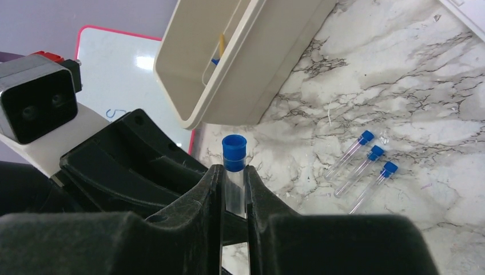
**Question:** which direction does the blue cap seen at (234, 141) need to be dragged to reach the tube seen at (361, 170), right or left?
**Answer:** right

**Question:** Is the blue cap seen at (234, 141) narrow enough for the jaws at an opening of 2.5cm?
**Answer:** yes

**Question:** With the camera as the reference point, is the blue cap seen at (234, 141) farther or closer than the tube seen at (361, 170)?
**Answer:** closer

